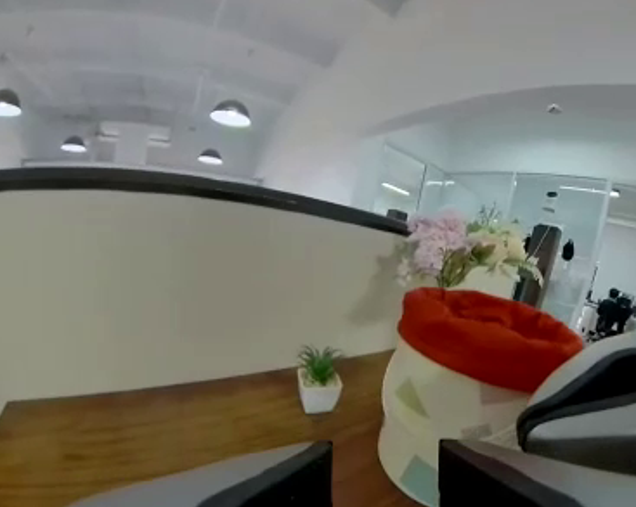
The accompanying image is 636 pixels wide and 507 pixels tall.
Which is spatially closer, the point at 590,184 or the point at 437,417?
the point at 437,417

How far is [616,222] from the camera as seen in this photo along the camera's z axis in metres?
2.277

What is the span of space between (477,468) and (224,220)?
37.2 cm

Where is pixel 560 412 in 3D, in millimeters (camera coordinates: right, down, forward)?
(99, 64, 64)

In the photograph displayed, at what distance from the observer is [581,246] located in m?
2.123

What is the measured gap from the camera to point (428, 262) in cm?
34.8

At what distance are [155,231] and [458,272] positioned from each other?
0.437m

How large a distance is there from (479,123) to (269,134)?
3.913 meters

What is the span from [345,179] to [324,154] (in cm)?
58.5

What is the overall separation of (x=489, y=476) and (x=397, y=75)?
321.6 cm

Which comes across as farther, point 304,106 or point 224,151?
point 224,151

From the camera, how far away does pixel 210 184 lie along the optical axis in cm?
36.9

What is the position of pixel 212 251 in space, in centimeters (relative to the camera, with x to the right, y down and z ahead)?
(-14.1, -0.5, 36.0)

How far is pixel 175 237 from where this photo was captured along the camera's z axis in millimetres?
338

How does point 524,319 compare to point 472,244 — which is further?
point 472,244

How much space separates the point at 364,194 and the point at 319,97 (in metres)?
1.702

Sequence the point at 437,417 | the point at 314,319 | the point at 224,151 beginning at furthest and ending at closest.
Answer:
the point at 224,151 > the point at 314,319 > the point at 437,417

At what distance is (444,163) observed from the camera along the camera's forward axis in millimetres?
3939

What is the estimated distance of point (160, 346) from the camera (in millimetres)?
335

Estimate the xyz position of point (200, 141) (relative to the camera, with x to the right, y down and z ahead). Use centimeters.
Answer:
(-247.7, -236.3, 551.2)

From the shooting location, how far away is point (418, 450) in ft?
0.564

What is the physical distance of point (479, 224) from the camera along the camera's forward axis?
38.0 centimetres

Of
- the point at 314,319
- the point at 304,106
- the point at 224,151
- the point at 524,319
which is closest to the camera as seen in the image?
the point at 524,319
